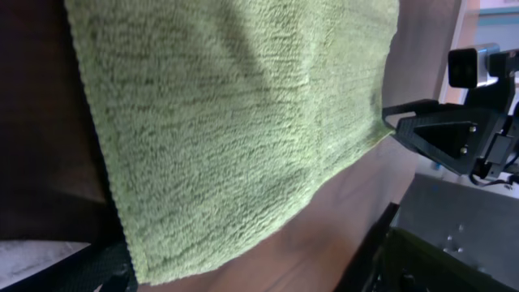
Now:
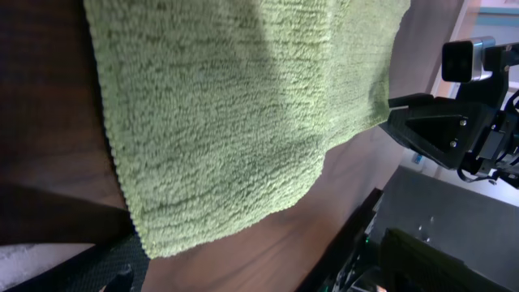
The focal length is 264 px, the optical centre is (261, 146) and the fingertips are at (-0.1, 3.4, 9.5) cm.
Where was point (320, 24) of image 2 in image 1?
[297, 71]
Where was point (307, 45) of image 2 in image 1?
[287, 90]
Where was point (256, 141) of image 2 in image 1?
[247, 183]
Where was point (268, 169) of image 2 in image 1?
[257, 210]
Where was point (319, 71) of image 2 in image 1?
[300, 111]
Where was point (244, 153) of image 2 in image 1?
[237, 196]
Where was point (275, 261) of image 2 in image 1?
[289, 290]
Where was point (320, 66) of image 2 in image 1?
[301, 107]
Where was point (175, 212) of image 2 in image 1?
[178, 263]
